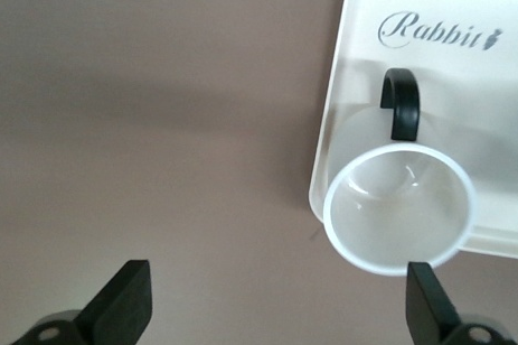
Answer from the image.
In the wrist camera image, the vertical offset of the black handle from the gripper's pointing line is 2.8 in up.
With respect to the fingers, the white cup is located on the right.
The left/right displacement of the black handle relative to the tool tip is 2.6 in right.
Looking down the gripper's axis, the fingertips are behind the black handle by 4.0 in.
Counting only the direction the gripper points, the white cup is ahead of the jaw tips by 7.4 in.
